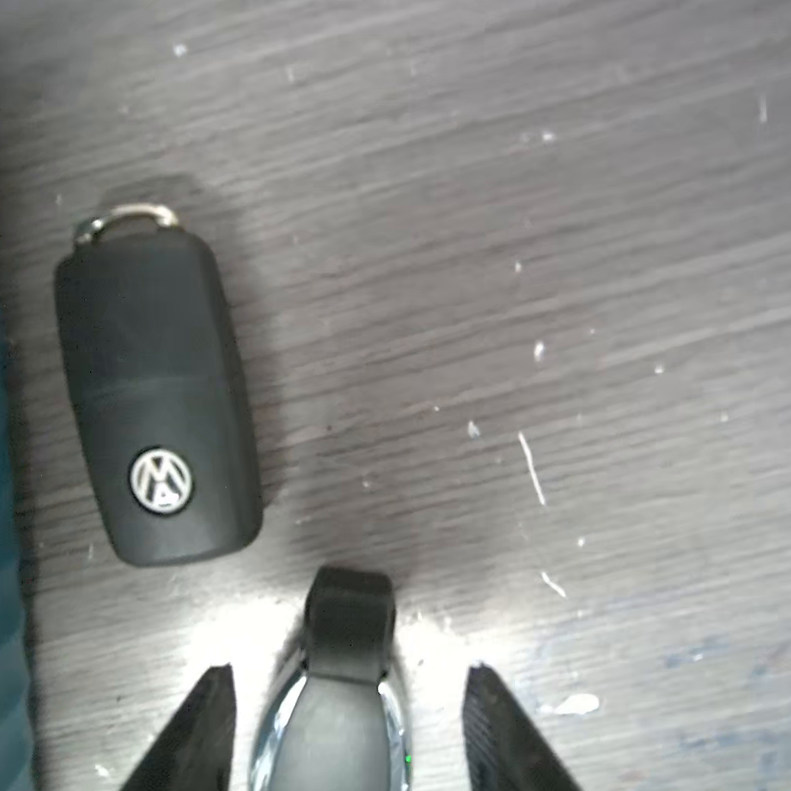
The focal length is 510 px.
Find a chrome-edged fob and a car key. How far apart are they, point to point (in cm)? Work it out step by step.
Chrome-edged fob: pixel (333, 755), depth ≈ 10.7 cm
Car key: pixel (150, 351), depth ≈ 10.1 cm
Difference across the image ≈ 8.6 cm
Depth difference = 10.7 - 10.1 = 0.6 cm
Distance = √(difference across the image² + depth difference²) = √(8.6² + 0.6²) = 8.6 cm
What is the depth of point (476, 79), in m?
0.105
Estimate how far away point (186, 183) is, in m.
0.111
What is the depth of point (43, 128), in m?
0.111
